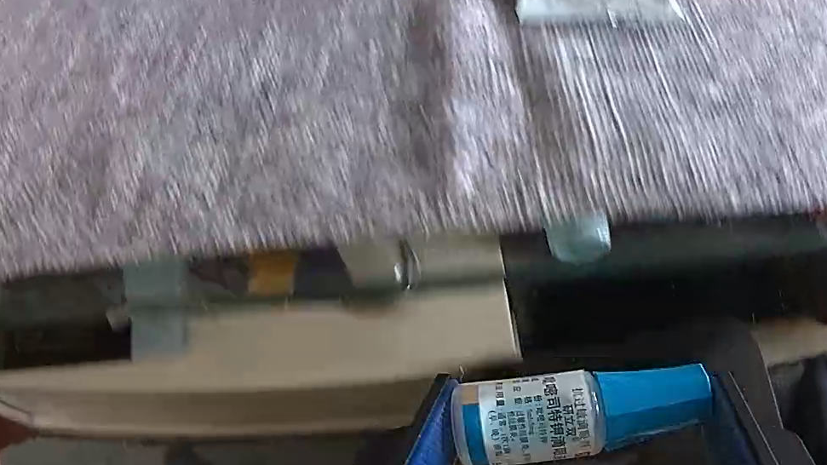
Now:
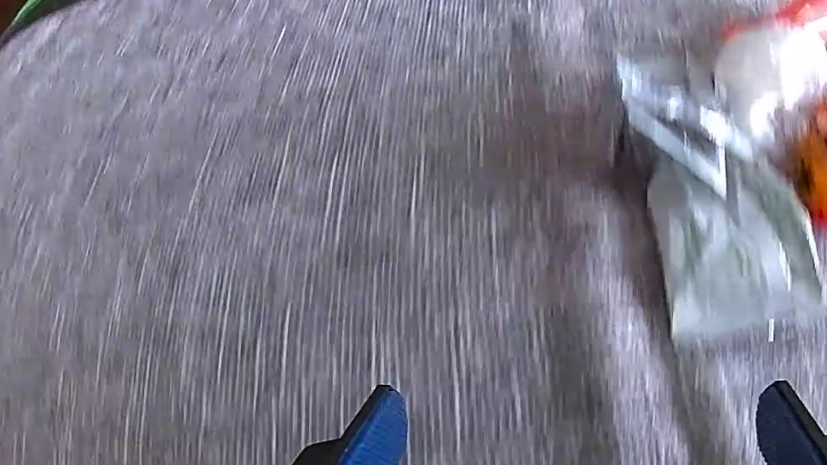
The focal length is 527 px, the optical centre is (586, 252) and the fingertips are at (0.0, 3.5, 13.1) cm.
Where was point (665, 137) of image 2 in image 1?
out of view
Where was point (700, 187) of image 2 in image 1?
out of view
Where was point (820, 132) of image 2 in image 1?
out of view
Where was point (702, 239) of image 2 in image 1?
out of view
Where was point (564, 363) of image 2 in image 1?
[418, 33]
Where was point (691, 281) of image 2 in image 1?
out of view
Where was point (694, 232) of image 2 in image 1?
out of view
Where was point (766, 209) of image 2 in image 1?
out of view
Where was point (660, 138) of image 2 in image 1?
out of view
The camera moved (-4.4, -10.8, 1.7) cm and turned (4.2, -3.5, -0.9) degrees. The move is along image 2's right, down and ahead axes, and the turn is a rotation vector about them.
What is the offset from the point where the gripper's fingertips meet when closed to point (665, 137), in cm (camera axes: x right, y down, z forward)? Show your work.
Same point in image 1: out of view, so can't triangulate
Depth by eye: about 18.2 cm
Right of the camera = (x - centre x) * depth / focal length = (665 - 586) * 18.2 / 527 = 2.7 cm
Down from the camera = (y - centre y) * depth / focal length = (137 - 252) * 18.2 / 527 = -4.0 cm
Offset = (right, down, depth) - fingertips = (2.7, -4.0, 18.2) - (0.0, 3.5, 13.1) = (2.7, -7.5, 5.1) cm
Between the fingers? no
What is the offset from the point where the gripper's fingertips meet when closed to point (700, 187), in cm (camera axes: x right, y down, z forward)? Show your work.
Same point in image 1: out of view, so can't triangulate
Depth by eye: about 20.9 cm
Right of the camera = (x - centre x) * depth / focal length = (700 - 586) * 20.9 / 527 = 4.5 cm
Down from the camera = (y - centre y) * depth / focal length = (187 - 252) * 20.9 / 527 = -2.6 cm
Offset = (right, down, depth) - fingertips = (4.5, -2.6, 20.9) - (0.0, 3.5, 13.1) = (4.5, -6.1, 7.8) cm
Between the fingers? no
